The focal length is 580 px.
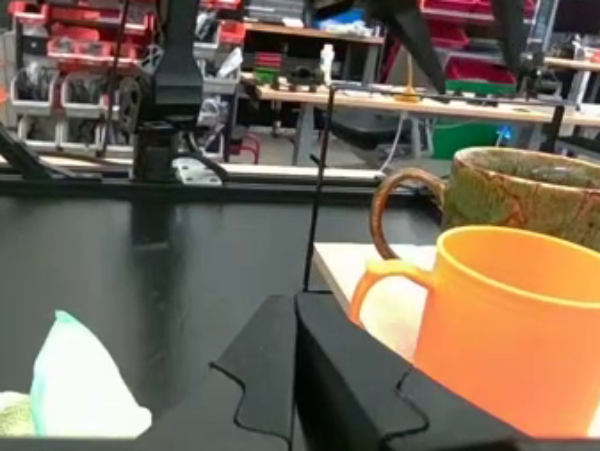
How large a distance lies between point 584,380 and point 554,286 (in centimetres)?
6.2

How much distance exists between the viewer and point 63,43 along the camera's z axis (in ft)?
6.775

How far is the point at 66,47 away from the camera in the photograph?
2.069 m

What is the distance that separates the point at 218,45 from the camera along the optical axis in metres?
2.187

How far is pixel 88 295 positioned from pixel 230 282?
0.414 ft

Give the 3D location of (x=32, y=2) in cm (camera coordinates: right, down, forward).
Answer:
(-99.0, -82.6, 201.0)

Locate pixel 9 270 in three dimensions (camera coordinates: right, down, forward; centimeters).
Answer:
(-25.1, 3.9, 47.2)

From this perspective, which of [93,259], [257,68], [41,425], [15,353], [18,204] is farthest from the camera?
[257,68]

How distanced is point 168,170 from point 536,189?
1.583ft

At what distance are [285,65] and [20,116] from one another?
51.17 inches

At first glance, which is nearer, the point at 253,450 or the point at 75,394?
the point at 253,450

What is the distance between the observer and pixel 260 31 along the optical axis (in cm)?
334.0

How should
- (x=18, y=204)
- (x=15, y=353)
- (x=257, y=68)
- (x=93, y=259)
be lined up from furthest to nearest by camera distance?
(x=257, y=68) > (x=18, y=204) > (x=93, y=259) > (x=15, y=353)

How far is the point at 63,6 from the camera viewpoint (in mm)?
2038

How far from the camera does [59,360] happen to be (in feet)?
0.995

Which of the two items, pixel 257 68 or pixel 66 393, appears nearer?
pixel 66 393

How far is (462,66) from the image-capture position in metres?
3.645

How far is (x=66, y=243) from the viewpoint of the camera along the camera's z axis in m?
0.538

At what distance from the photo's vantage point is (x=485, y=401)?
0.264 metres

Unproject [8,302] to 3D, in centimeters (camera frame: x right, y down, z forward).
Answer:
(-22.7, 6.0, 42.4)

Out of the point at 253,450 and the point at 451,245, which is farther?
the point at 451,245

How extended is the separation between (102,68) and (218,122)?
50.4 centimetres

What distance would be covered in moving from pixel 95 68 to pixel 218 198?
159.5 centimetres
